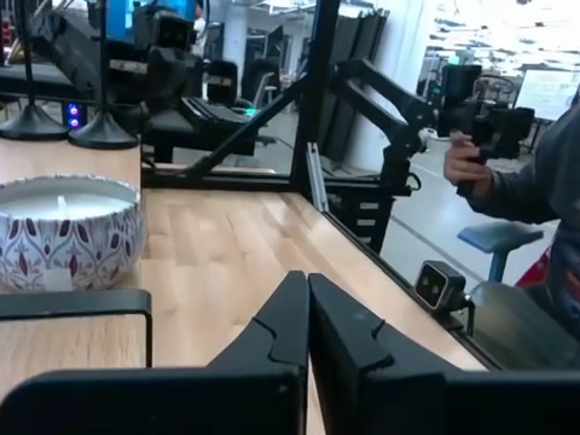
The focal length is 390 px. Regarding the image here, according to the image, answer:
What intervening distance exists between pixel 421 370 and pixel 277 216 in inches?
19.58

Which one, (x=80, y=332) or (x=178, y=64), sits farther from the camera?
(x=178, y=64)

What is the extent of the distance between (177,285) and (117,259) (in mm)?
202

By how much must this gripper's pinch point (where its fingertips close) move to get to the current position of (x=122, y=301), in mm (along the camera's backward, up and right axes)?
(-15, -7, -60)

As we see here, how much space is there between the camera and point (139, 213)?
196 millimetres

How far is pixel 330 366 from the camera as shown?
0.079m

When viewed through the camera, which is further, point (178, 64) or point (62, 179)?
point (178, 64)

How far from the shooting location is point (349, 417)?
6.8 cm

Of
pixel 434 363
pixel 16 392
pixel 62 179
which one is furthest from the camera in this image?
pixel 62 179

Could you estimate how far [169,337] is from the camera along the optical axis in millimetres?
312

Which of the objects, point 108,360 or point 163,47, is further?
point 163,47

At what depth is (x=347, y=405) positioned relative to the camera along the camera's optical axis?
0.228ft

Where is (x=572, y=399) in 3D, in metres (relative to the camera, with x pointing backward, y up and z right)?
(-0.037, -0.017, 0.026)

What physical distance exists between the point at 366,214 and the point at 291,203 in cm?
34.3

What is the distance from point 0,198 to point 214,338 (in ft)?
0.639

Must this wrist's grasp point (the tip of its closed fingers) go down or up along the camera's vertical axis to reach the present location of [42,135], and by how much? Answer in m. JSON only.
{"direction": "up", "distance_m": 0.126}

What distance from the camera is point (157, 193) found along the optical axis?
56.8cm

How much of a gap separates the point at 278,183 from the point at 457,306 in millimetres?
363

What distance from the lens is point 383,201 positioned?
90.9cm

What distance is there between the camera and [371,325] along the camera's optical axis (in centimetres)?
7.4

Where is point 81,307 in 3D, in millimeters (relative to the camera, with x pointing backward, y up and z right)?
(-117, -28, -64)

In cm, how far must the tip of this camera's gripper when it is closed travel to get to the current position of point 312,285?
1.4

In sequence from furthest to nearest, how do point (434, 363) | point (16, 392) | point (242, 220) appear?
point (242, 220)
point (434, 363)
point (16, 392)

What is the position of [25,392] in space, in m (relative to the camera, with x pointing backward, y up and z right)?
(-0.034, -0.016, -0.024)

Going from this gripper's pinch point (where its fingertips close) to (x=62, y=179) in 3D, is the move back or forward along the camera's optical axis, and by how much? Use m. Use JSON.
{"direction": "forward", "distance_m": 0.091}

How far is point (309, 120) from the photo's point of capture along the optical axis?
0.757 m

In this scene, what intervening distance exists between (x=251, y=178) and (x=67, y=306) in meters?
0.556
